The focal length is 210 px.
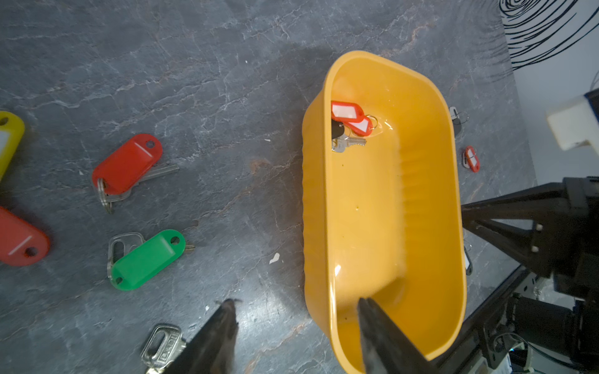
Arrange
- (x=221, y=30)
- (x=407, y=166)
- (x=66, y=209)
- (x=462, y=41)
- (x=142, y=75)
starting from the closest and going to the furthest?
(x=66, y=209), (x=142, y=75), (x=221, y=30), (x=407, y=166), (x=462, y=41)

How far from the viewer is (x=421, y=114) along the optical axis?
9.42 inches

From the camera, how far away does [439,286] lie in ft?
0.728

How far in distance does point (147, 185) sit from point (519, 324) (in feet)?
1.750

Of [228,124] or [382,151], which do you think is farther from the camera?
[382,151]

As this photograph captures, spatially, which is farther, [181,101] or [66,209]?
[181,101]

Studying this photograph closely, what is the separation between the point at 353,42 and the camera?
0.264 meters

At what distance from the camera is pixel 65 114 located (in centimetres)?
14.0

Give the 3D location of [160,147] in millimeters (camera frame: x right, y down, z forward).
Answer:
(-105, -30, 161)

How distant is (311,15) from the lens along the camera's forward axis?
0.239 m

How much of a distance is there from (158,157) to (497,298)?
1.684ft

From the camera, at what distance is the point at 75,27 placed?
147 millimetres

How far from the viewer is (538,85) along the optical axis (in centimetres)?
47.1

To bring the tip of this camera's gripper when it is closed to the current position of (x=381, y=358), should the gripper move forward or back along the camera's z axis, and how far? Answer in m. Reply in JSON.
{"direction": "back", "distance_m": 0.025}

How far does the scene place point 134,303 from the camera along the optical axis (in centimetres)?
14.7

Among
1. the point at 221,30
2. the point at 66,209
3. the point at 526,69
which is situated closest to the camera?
the point at 66,209

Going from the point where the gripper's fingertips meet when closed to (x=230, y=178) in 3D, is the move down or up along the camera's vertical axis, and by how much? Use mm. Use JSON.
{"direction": "up", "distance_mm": 59}

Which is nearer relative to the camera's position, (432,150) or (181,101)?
(181,101)

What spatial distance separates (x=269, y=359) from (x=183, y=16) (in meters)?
0.288

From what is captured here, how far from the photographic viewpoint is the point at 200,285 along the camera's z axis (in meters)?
0.166

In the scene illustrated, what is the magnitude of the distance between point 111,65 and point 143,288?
0.154 m

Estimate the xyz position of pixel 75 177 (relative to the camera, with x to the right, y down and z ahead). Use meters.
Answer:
(-0.148, -0.007, 0.140)

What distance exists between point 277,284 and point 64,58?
0.734ft

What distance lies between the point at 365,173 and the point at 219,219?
16.7cm

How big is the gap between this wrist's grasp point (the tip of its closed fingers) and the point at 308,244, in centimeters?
9.1

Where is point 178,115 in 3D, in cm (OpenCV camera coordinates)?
(-9.7, -5.6, 17.0)

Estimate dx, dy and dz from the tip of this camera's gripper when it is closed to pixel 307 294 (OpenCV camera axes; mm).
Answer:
(8, 39, 94)
